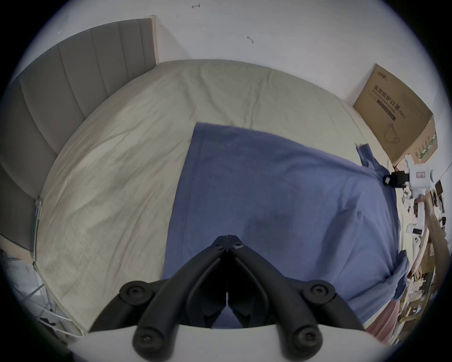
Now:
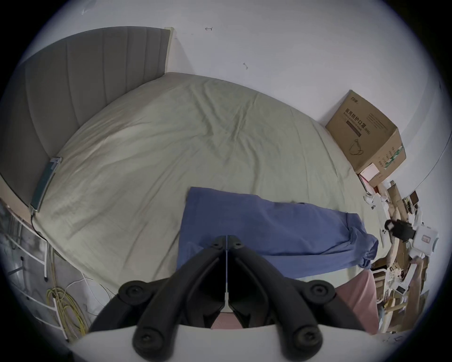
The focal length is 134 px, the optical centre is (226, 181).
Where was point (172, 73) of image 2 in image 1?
[164, 63]
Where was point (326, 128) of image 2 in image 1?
[354, 108]
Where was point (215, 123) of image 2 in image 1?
[210, 118]
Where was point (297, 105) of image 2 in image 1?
[319, 82]
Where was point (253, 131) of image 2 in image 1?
[273, 122]
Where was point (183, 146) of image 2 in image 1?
[154, 173]
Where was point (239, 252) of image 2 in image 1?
on the gripper
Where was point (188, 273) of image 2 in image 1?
on the gripper
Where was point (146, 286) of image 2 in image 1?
on the gripper
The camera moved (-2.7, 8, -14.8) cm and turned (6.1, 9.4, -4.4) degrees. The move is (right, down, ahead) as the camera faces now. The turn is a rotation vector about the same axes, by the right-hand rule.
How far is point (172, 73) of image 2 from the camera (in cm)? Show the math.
Match in image 1: (164, 63)
Lens distortion: too large to triangulate
Depth ≈ 71.6 cm
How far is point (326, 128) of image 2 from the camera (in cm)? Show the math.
Match in image 1: (354, 108)
Lens distortion: too large to triangulate
Depth ≈ 97.2 cm
